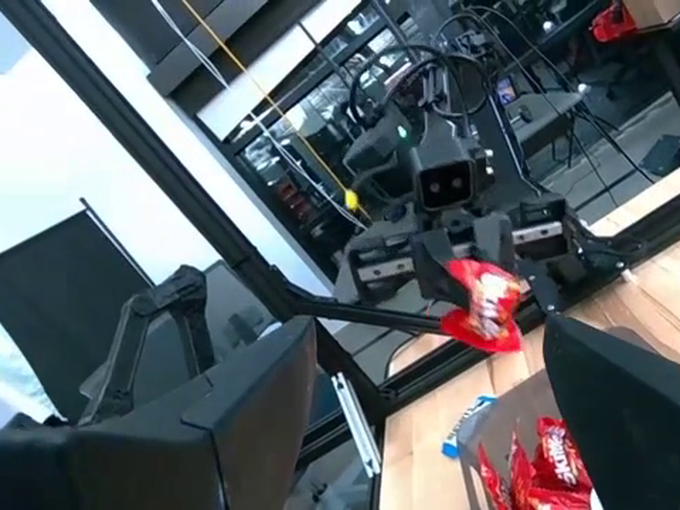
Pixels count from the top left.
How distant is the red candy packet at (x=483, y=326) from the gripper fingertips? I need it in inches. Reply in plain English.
Distance from the fingertips to the red candy packet at (x=483, y=326): 7.0 inches.
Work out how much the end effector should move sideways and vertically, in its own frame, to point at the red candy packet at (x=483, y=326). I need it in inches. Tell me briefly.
You'd move 1.7 inches to the right and 3.3 inches down.
